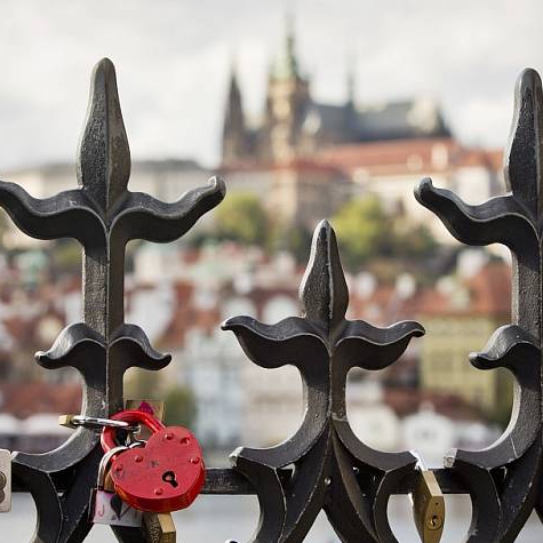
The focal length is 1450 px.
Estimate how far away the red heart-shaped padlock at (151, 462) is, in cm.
92.0
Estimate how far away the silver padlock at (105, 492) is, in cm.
94.4
